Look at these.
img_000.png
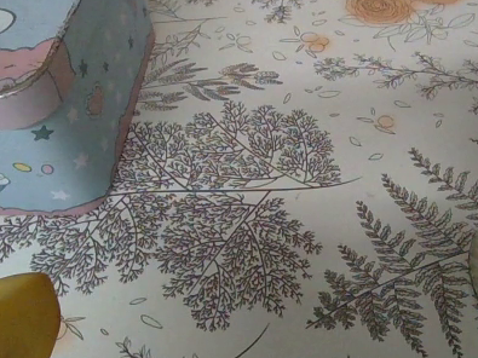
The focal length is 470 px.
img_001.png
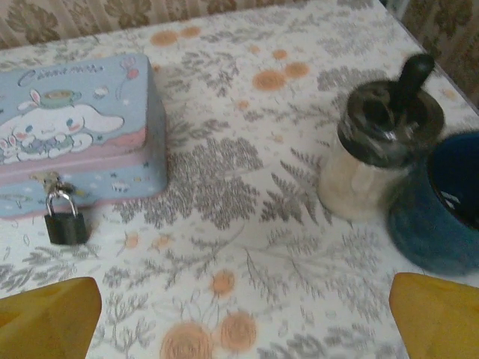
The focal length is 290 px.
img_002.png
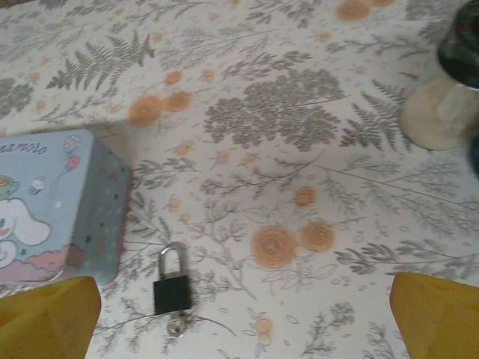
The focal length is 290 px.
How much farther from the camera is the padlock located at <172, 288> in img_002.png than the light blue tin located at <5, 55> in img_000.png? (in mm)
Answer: 103 mm
